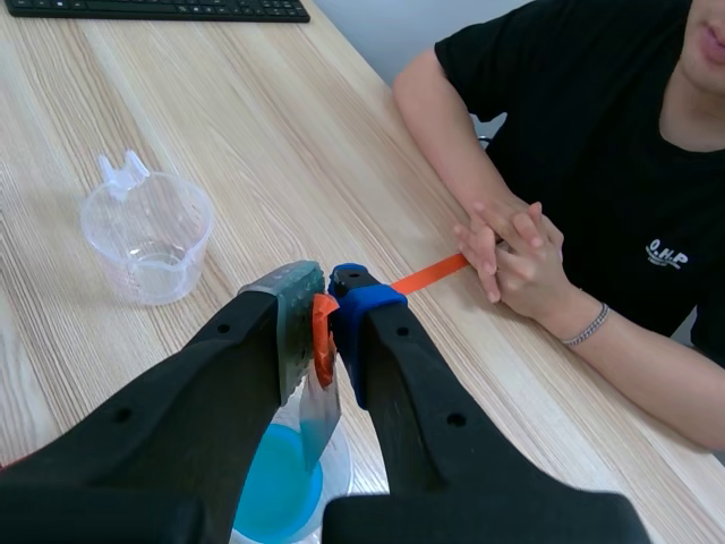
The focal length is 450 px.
Operator: Need to know the nearer one: the spot at pixel (188,231) or the blue liquid seen at (278,501).
Robot: The blue liquid seen at (278,501).
Operator: Need to know the nearer one: the orange clip seen at (323,338) or the spot at pixel (548,93).
Robot: The orange clip seen at (323,338).
Operator: Need to know the nearer one: the spot at pixel (15,324) or the spot at pixel (35,25).
Robot: The spot at pixel (15,324).
Operator: Need to know the nearer one: the spot at pixel (330,146) or the spot at pixel (503,400).
Robot: The spot at pixel (503,400).
Operator: how far away is the spot at pixel (459,226) from the camera in this shot
Use mm.
Robot: About 532 mm.
